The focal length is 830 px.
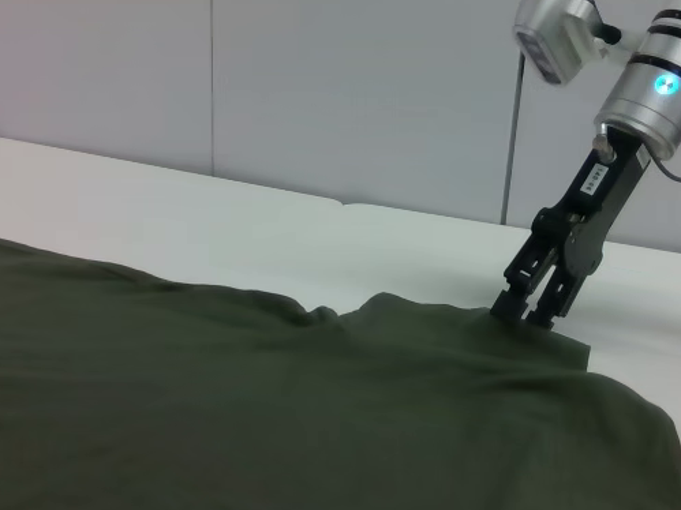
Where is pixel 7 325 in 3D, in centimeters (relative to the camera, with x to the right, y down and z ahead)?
(-22.7, 4.8, 56.9)

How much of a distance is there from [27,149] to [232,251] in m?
0.472

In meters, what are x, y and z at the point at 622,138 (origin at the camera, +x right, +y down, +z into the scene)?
(0.182, -0.076, 0.542)

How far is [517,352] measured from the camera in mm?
554

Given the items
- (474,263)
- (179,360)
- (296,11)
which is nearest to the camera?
(179,360)

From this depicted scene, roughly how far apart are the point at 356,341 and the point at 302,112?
0.438 m

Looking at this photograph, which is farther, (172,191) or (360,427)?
(172,191)

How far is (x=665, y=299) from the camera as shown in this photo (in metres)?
0.681

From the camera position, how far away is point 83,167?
1011 millimetres

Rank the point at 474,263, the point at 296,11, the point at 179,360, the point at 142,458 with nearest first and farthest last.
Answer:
the point at 142,458 < the point at 179,360 < the point at 474,263 < the point at 296,11

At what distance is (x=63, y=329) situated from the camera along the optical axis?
22.29 inches

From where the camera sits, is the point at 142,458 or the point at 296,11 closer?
the point at 142,458

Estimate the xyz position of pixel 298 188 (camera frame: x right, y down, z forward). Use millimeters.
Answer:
(-49, -77, 967)

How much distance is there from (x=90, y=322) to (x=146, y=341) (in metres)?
0.052

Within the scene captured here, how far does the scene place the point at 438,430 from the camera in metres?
0.460

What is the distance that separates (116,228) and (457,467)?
47.5cm

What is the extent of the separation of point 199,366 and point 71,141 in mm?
654

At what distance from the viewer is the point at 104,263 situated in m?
0.677

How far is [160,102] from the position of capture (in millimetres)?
1009

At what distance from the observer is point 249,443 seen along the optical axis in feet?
1.441

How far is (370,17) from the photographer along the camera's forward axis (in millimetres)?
866

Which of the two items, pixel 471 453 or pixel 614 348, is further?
pixel 614 348

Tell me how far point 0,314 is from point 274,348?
19.9 centimetres
